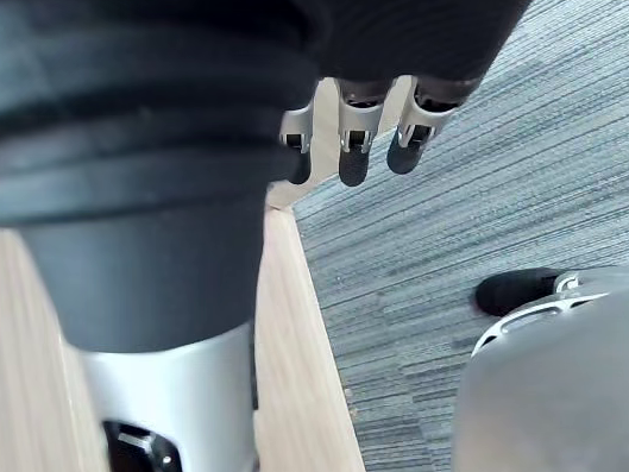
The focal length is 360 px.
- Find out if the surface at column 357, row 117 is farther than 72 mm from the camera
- Yep.
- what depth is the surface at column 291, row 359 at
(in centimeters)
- About 61.7 cm.
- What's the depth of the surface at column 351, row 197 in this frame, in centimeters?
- About 67.5 cm.
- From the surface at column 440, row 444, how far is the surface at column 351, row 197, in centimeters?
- About 44.1 cm.
